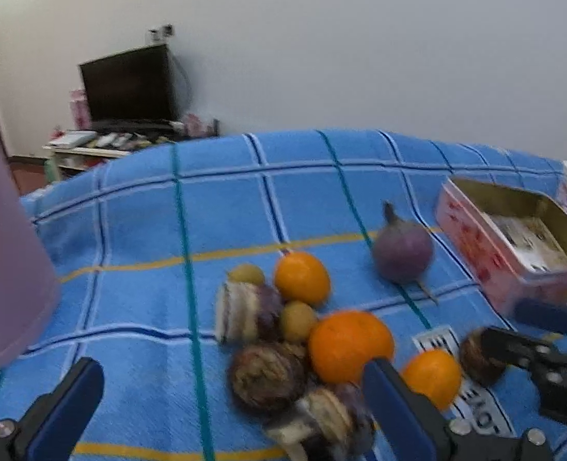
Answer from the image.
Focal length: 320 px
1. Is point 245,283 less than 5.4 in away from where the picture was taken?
No.
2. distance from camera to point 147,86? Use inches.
Roughly 58.3 in.
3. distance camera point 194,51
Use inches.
Roughly 56.2 in.
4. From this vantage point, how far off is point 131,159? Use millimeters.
Roughly 285 mm.
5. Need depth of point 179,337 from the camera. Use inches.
Roughly 7.0 in.
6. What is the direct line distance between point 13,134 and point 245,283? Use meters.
Roughly 4.202 m.
